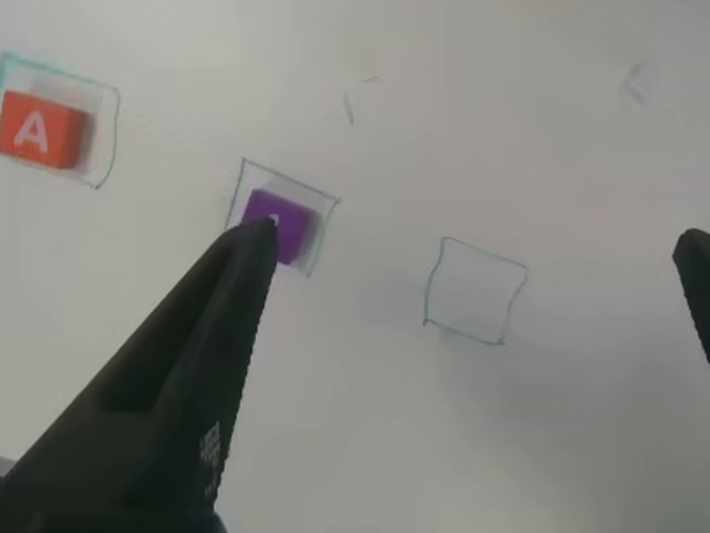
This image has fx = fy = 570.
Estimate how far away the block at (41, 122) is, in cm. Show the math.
Actual size ~ 2.9 cm
Endpoints: (31, 160), (48, 101)
Size in pixels = sqrt((48 - 31)**2 + (160 - 101)**2) = 61 px
Depth = focal length * actual size / size in pixels = 570 * 2.9 / 61 = 27.1 cm
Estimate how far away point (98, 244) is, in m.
0.290
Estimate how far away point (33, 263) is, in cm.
28.9
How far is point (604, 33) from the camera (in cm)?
28.9
